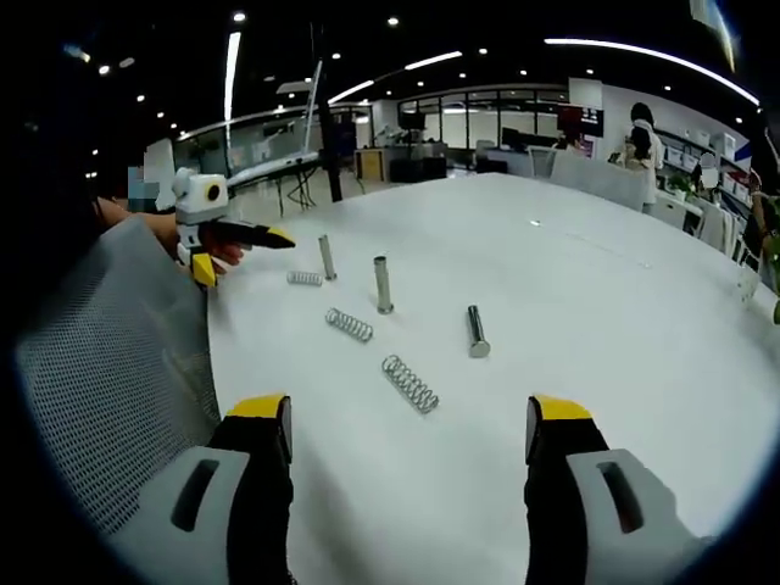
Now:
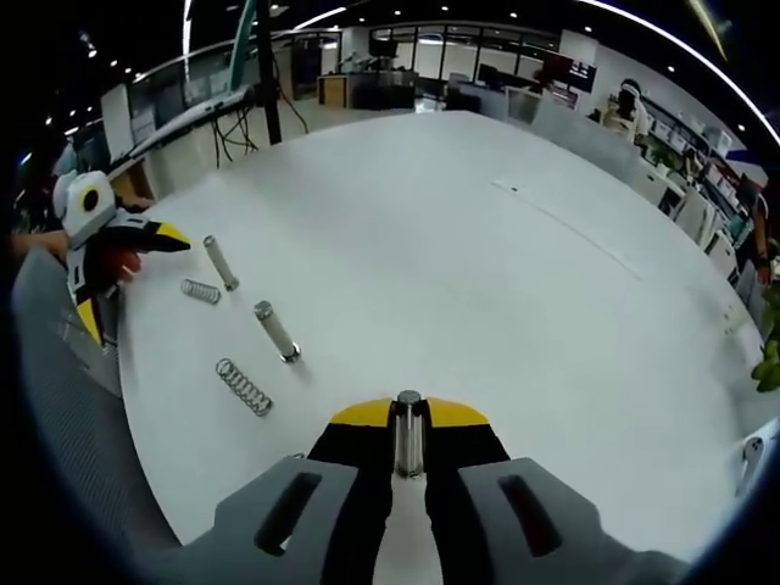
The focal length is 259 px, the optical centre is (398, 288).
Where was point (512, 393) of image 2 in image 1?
[551, 325]
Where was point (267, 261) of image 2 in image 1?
[359, 265]
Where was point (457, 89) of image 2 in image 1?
[485, 156]
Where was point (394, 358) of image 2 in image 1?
[463, 308]
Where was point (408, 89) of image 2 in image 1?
[440, 160]
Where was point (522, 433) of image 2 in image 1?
[564, 347]
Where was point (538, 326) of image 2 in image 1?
[563, 292]
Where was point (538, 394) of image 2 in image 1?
[570, 327]
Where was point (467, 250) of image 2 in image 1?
[505, 256]
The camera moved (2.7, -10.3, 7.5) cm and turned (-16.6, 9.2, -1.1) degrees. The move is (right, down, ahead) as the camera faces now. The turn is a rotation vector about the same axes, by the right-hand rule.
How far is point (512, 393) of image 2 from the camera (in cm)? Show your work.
Match in image 1: (551, 325)
Lens distortion: too large to triangulate
Depth by eye ≈ 16.2 cm
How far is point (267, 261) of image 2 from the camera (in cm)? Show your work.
Match in image 1: (359, 265)
Lens distortion: too large to triangulate
Depth by eye ≈ 24.0 cm
